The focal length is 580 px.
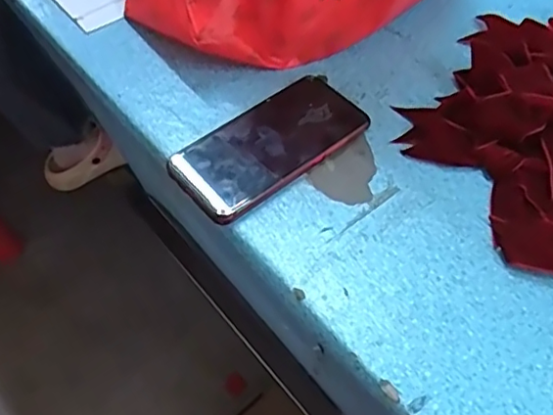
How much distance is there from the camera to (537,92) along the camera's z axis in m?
0.446

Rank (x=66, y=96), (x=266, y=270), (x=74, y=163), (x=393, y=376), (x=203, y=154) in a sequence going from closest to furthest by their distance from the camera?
1. (x=393, y=376)
2. (x=266, y=270)
3. (x=203, y=154)
4. (x=66, y=96)
5. (x=74, y=163)

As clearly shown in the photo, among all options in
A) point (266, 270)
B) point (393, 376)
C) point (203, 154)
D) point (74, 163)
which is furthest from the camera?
point (74, 163)

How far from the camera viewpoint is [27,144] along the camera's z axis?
110.7cm

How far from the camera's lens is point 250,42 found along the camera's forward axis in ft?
1.629

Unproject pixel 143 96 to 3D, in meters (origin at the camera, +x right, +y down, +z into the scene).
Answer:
(-0.115, -0.096, 0.500)

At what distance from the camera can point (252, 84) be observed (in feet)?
1.668

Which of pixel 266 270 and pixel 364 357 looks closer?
pixel 364 357

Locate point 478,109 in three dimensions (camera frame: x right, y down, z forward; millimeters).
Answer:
(158, -77, 460)

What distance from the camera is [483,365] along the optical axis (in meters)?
0.370

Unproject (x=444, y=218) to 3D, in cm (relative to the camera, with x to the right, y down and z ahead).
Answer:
(12.4, 0.8, 43.3)

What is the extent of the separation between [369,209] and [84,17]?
33.6 centimetres

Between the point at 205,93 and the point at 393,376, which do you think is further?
the point at 205,93

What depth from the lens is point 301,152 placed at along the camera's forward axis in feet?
1.500

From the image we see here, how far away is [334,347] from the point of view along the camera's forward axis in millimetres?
381

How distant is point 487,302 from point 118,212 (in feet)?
3.122

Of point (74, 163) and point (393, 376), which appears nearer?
point (393, 376)

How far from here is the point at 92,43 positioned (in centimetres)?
54.4

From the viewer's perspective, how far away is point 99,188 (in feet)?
3.971

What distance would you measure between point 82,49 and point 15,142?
639 mm

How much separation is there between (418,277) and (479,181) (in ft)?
0.336

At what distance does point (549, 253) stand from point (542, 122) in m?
0.103

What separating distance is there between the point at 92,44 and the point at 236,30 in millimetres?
149
